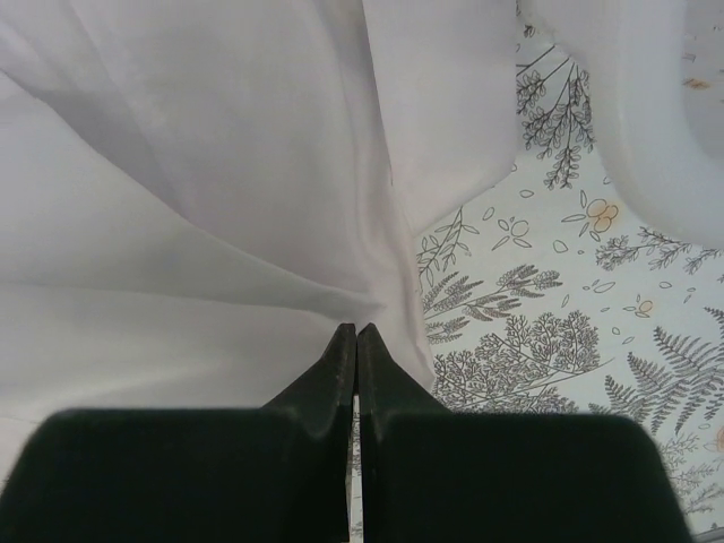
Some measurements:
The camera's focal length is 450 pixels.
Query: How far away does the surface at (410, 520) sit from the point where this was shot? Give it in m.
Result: Somewhere near 0.030 metres.
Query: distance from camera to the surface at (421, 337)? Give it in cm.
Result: It's about 19.9 centimetres away.
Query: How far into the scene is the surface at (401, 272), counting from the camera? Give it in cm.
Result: About 18.0 centimetres from the camera.
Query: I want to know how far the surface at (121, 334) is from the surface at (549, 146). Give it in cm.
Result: About 18.5 centimetres apart.
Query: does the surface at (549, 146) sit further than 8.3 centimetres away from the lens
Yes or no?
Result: Yes
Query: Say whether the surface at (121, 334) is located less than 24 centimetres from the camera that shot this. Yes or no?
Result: Yes
